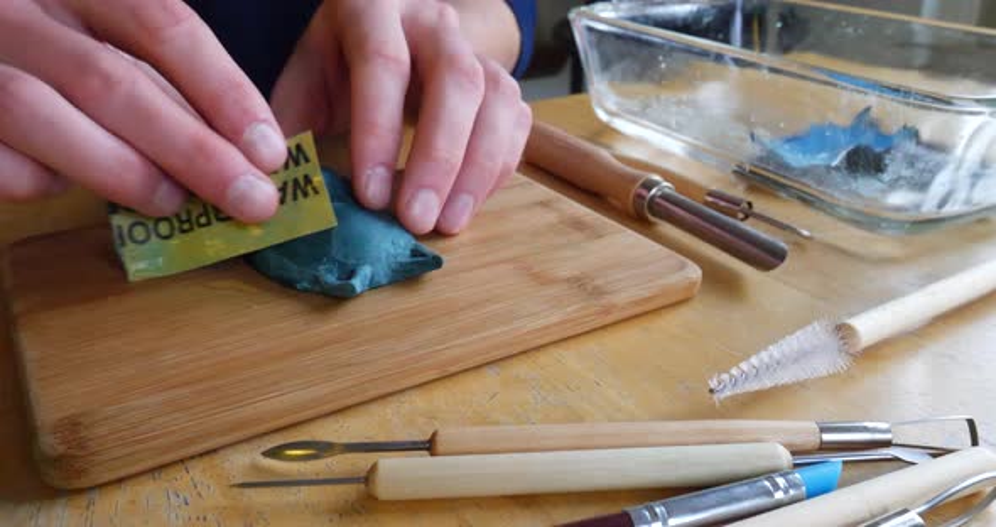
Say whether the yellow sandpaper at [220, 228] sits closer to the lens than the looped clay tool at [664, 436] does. No.
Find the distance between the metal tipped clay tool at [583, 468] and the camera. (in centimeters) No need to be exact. 30
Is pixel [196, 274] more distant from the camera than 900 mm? No.
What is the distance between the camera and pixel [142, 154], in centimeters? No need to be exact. 37
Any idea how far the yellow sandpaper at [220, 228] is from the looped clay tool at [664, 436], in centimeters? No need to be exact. 17
